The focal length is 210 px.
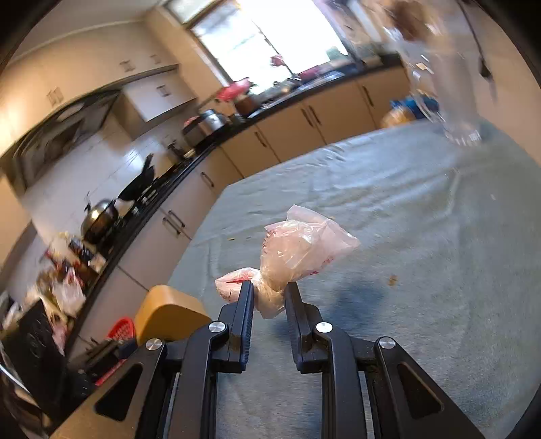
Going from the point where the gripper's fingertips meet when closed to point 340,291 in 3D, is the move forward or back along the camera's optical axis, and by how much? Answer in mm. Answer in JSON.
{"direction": "forward", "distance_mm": 55}

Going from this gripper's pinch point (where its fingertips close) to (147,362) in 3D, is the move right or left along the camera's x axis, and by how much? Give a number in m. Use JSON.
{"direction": "left", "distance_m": 0.043}

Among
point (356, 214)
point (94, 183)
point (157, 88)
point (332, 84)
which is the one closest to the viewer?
point (356, 214)

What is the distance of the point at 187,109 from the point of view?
1780mm

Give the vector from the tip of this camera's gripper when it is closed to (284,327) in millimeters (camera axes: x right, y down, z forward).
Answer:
(17, 56, 58)

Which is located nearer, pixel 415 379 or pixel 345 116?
pixel 415 379

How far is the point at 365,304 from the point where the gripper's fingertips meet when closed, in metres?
0.095

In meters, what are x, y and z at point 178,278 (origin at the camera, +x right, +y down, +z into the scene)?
(-0.170, 0.087, 0.368)

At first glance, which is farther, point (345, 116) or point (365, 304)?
point (345, 116)

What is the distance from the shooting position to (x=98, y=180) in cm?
109.4

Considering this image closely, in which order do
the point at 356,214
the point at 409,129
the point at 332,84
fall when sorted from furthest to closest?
the point at 332,84 > the point at 409,129 > the point at 356,214

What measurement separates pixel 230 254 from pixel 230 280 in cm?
18.8

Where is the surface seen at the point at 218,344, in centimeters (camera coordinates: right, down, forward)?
(-1.9, 4.4, 7.2)

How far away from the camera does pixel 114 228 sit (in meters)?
0.942

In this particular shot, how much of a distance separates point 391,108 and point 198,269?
1314mm

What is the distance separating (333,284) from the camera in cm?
19.3

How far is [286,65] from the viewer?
119.9cm

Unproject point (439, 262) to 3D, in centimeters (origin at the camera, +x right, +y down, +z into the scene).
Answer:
(15.7, 2.7, 13.8)

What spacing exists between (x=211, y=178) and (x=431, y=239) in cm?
136.4

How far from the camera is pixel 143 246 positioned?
87.4 cm

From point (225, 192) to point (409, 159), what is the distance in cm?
45.4

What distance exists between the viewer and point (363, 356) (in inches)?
2.46

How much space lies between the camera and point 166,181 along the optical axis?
1.212 metres

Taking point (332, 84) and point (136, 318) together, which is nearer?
point (136, 318)

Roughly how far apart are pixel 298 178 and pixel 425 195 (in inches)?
9.62

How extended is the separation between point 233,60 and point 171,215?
1579mm

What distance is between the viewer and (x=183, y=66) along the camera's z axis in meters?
1.413
